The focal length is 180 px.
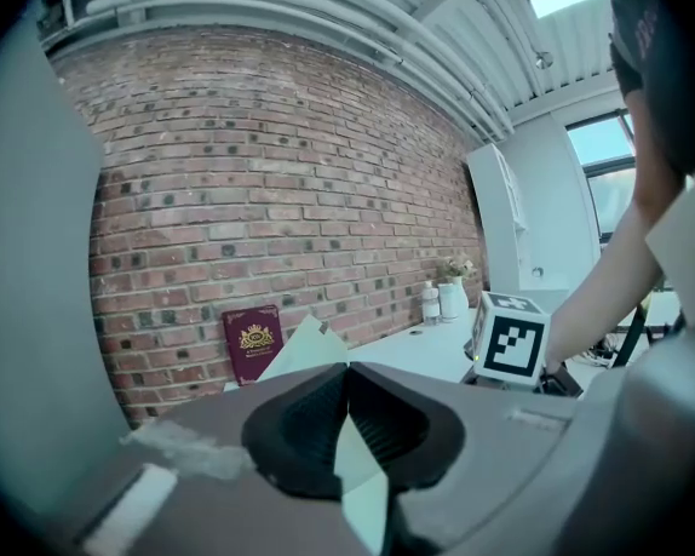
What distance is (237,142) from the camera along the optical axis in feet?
1.544

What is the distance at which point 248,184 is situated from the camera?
49.9 centimetres

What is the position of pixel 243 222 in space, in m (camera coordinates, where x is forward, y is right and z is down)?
(0.498, -0.317, -0.169)

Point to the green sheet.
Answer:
(362, 481)

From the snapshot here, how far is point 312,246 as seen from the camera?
61.1 cm

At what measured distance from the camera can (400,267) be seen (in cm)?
81.3

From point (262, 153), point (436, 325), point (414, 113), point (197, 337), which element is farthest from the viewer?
point (414, 113)

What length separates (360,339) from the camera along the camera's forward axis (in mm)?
699

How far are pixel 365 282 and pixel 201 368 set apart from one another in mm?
630

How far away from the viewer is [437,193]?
100.9 cm

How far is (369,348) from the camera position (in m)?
0.663

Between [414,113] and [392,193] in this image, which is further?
[414,113]

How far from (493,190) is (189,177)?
1773mm

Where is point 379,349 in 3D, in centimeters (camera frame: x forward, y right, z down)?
(63.8, 11.7, 26.0)

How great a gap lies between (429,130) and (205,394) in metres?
1.880

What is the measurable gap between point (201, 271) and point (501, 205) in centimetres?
176.8

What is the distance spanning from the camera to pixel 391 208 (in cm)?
80.0

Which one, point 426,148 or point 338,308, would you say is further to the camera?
point 426,148
